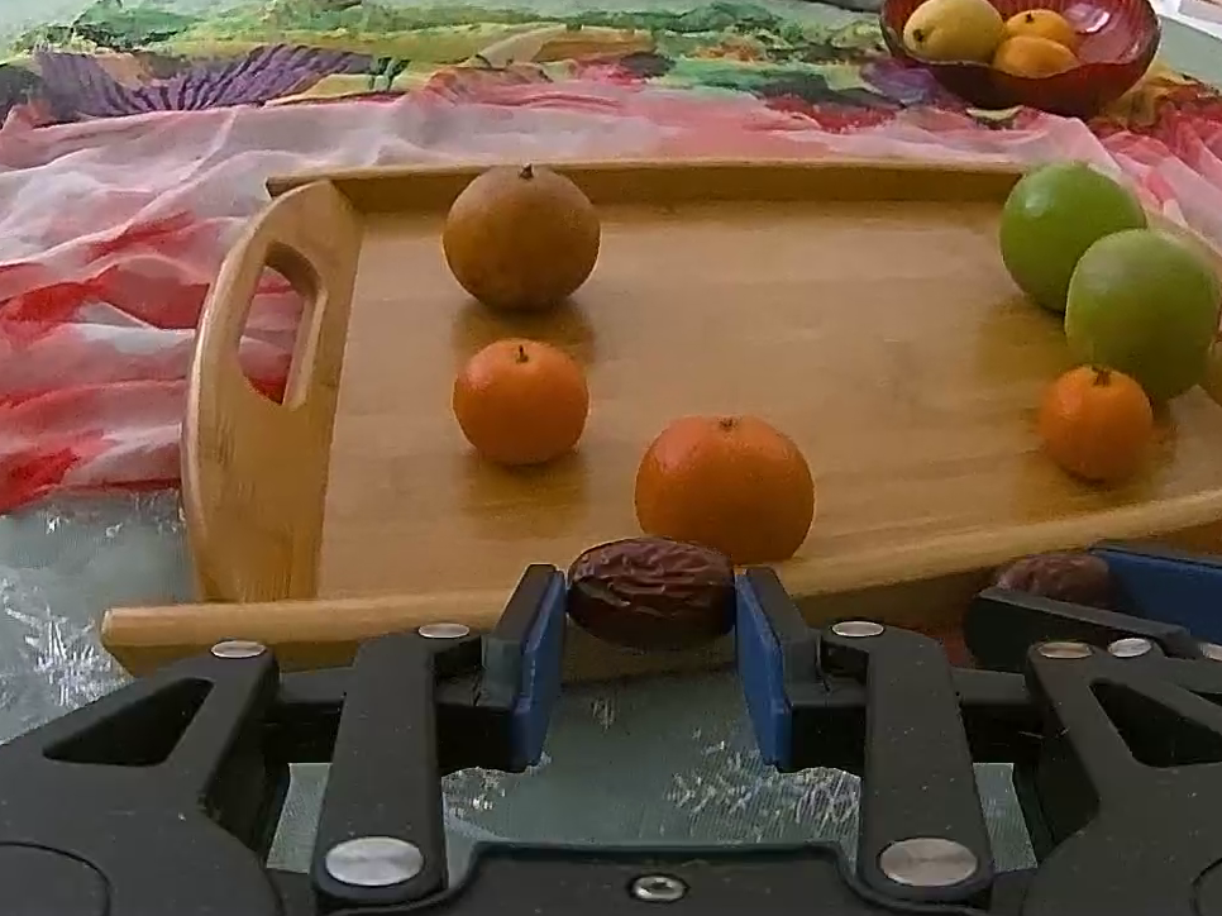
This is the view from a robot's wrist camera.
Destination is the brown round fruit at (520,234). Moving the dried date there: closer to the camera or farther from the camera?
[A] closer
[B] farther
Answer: [B]
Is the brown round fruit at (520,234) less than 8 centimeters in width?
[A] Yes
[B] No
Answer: [A]
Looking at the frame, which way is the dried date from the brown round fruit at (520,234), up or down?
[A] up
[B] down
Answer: [B]
